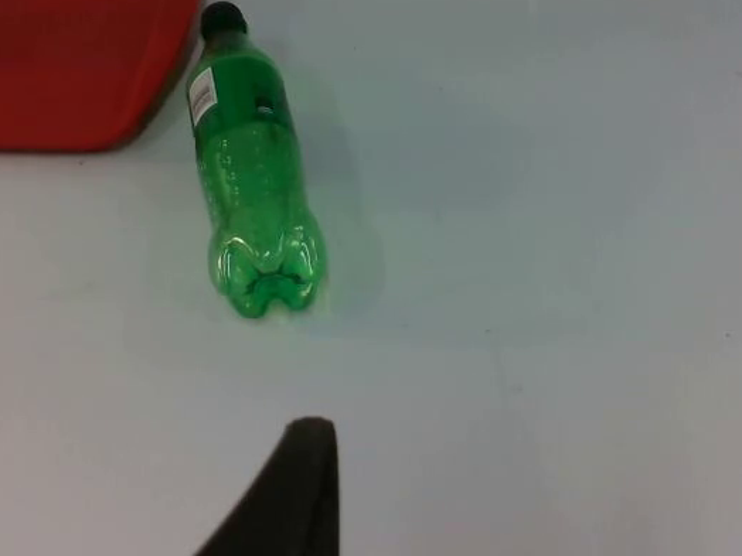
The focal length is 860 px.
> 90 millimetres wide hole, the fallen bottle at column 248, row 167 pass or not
Yes.
